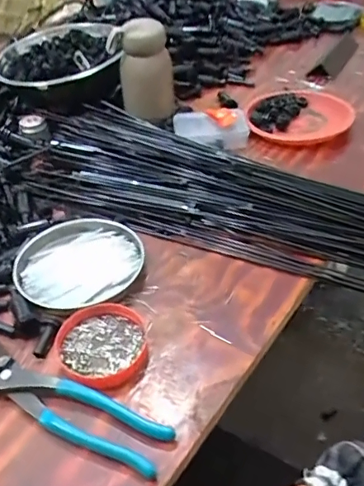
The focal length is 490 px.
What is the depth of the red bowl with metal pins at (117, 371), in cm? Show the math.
Edges: (54, 346), (148, 346)
Real size ≈ 8.3 cm
Size in pixels = 148 - 54 = 94 px
Distance = focal length × real size / size in pixels = 490 × 8.3 / 94 = 43.3 cm
